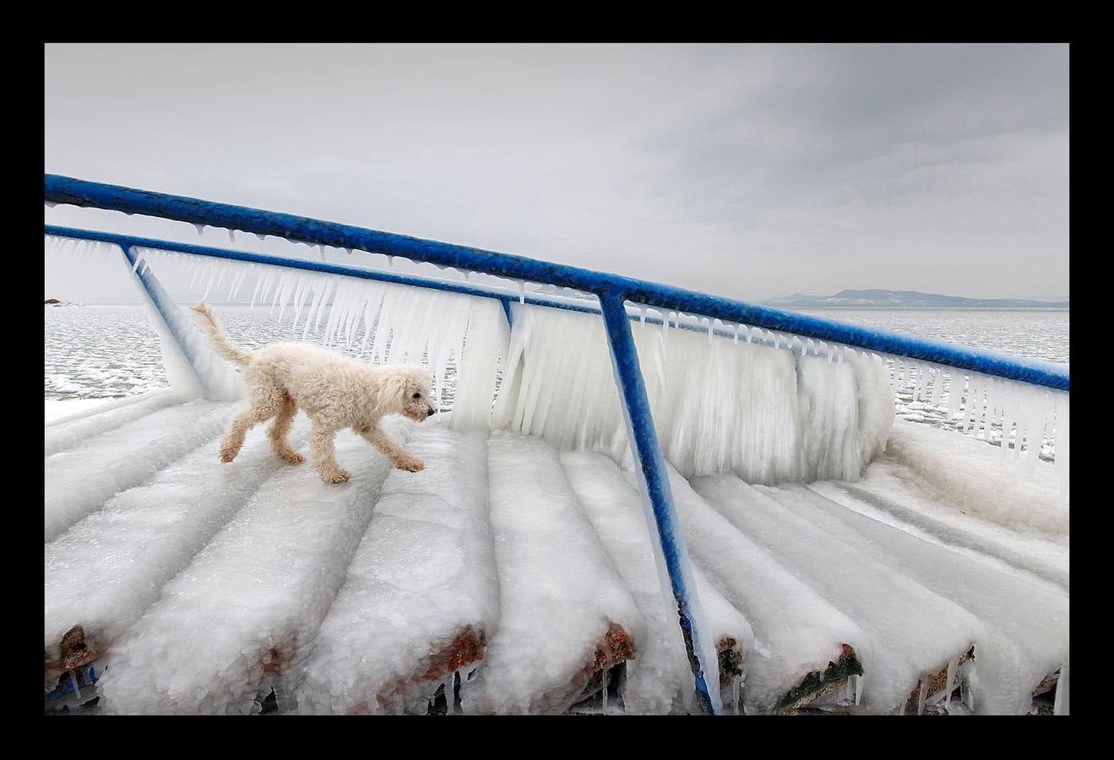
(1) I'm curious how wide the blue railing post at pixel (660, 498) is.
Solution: about 6 cm
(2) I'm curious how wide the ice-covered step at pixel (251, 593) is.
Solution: about 29 cm
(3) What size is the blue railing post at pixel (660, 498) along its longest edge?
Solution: about 90 cm
